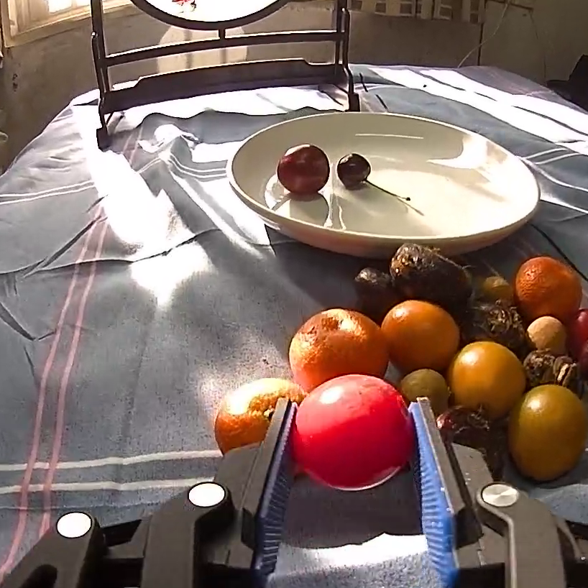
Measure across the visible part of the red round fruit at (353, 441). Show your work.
True size ≈ 3.0 cm
Opposite edges: (353, 374), (353, 490)
Size in the image = 490 - 374 = 116 px
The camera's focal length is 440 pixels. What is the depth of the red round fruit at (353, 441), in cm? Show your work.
Distance = focal length × true size / size in the image = 440 × 3.0 / 116 = 11.4 cm
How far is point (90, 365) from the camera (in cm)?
21.5
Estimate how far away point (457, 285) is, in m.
0.23
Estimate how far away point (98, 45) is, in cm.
44.1
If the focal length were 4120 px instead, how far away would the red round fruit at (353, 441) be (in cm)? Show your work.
Distance = focal length × true size / size in the image = 4120 × 3.0 / 116 = 106.6 cm
